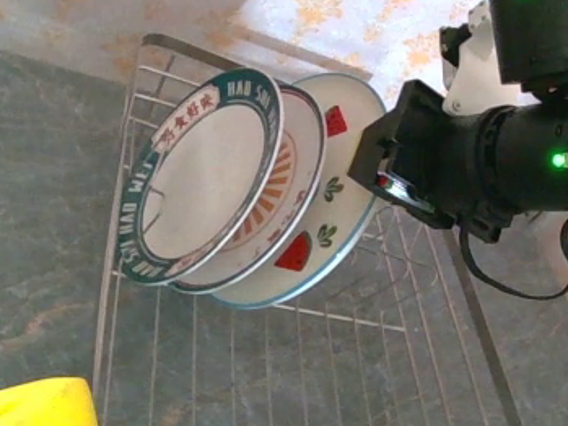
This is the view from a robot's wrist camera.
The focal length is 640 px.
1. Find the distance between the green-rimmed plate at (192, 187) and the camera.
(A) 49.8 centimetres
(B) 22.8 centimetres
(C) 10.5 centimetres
A
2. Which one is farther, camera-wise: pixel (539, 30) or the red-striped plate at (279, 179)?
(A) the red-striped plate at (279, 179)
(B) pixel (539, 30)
A
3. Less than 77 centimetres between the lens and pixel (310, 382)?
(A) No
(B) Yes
B
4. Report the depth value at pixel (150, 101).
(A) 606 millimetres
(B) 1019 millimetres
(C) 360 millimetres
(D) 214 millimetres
A
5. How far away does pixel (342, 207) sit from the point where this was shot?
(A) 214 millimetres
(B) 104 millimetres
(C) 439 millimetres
C
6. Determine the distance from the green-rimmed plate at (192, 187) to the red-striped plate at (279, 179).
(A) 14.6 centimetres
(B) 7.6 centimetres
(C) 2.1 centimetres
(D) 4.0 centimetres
B
